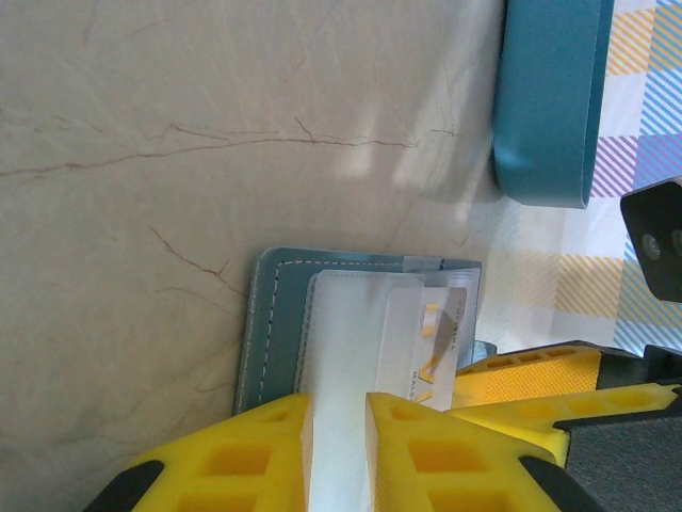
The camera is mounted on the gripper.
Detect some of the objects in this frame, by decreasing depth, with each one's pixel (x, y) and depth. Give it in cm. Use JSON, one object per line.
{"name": "checkered cloth", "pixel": [562, 275], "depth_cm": 64.2}
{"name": "teal case", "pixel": [551, 73], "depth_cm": 19.5}
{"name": "teal case", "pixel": [280, 278], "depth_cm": 8.6}

